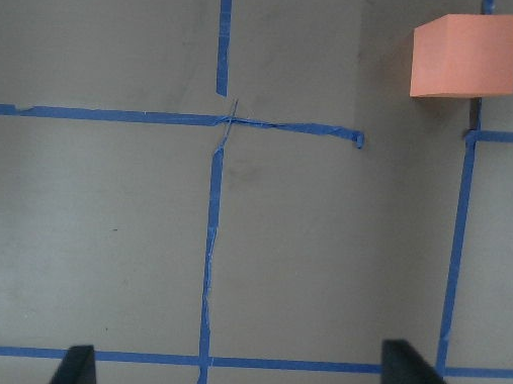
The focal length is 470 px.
**Question:** Relative to the gripper, how far over to the left or right is the orange block near (464, 56)?
Options: left 7.7 in | right 7.7 in
**Answer:** right 7.7 in

**Question:** Guess how far the orange block near (464, 56) is from the lens.
Options: 8.1 in | 47.3 in | 26.3 in | 14.6 in
**Answer:** 14.6 in

